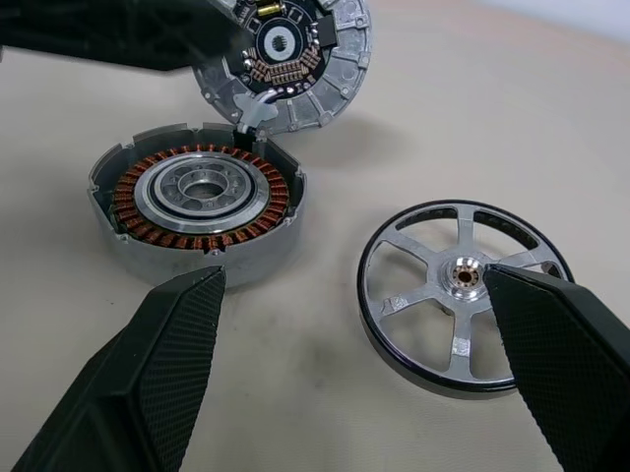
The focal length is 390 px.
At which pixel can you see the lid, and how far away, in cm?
[463, 296], 15.6 cm

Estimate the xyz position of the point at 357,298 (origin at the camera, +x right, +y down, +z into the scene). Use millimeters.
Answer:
(19, 25, 158)

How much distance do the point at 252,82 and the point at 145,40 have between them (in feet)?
0.319

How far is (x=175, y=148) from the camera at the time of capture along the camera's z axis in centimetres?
19.5

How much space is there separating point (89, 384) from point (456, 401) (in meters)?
0.127

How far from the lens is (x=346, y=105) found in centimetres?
20.0

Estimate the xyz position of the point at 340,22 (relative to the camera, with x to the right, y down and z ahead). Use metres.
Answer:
(0.014, -0.105, 0.188)

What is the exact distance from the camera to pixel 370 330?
149mm

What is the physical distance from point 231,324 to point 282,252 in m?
0.037

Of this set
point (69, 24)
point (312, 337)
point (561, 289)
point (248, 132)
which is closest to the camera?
point (561, 289)

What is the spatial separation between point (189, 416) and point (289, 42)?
0.592 ft

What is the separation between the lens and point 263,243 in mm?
154

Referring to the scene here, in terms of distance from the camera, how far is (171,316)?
6.9 cm

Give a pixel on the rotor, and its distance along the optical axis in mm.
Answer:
(198, 202), 167 mm

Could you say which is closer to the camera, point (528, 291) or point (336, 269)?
point (528, 291)

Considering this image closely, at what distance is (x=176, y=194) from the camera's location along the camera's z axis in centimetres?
16.9

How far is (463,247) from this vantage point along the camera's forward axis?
16.9 centimetres

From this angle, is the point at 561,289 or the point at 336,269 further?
the point at 336,269

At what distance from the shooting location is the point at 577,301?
70 mm
